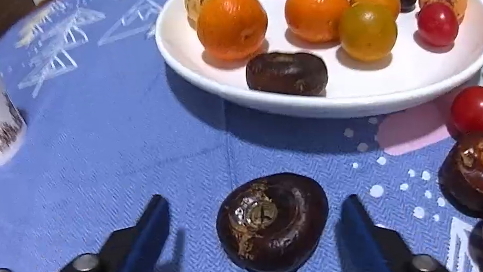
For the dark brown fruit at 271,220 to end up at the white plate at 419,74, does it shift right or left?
Right
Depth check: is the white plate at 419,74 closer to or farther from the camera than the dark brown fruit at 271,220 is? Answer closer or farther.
Farther
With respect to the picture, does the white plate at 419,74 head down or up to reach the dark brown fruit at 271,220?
Down
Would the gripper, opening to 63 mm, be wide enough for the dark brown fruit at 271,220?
Yes
